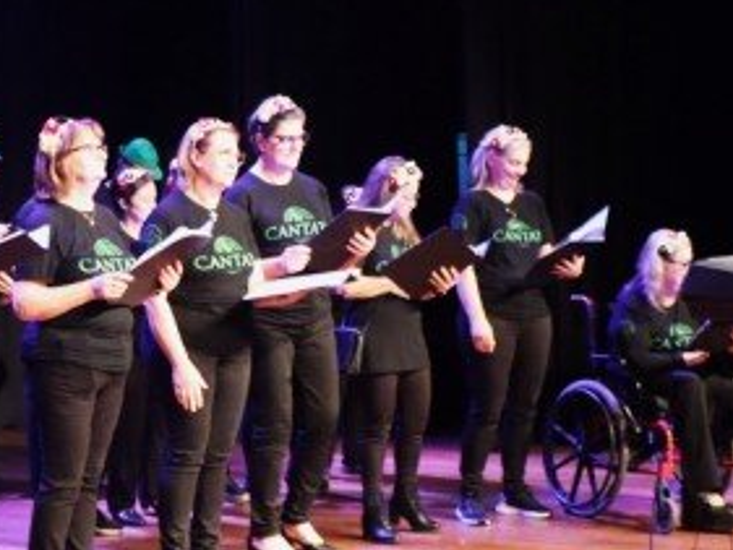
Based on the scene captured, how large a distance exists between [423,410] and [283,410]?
101 cm

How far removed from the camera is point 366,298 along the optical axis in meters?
6.24

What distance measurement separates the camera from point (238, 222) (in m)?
5.33

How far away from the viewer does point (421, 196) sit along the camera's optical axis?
34.6 feet

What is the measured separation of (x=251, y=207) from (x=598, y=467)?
8.26ft

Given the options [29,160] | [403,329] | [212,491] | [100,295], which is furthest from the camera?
[29,160]

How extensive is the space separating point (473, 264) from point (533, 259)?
0.45m

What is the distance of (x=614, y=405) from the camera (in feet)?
22.6

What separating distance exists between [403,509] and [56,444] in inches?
89.3

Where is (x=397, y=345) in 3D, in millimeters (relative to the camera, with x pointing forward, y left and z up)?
(6270, -113, -264)

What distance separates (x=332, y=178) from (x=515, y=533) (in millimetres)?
4394

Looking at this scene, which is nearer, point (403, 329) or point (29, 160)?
point (403, 329)

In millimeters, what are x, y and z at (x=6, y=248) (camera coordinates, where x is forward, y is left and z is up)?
(3914, 862, 63)

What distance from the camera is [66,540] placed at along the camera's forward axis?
477 centimetres

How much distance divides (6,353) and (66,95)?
272cm

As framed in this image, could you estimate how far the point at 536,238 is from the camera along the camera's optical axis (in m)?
6.97

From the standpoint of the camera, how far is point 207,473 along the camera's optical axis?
5260 mm

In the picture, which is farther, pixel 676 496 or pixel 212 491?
pixel 676 496

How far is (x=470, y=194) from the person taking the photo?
22.9 ft

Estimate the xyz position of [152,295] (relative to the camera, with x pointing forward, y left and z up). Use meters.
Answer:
(4.70, 0.61, -0.06)

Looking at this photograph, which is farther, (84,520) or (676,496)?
(676,496)

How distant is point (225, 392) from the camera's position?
523 centimetres

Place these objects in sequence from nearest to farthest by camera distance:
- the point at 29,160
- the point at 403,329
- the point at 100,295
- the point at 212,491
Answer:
1. the point at 100,295
2. the point at 212,491
3. the point at 403,329
4. the point at 29,160
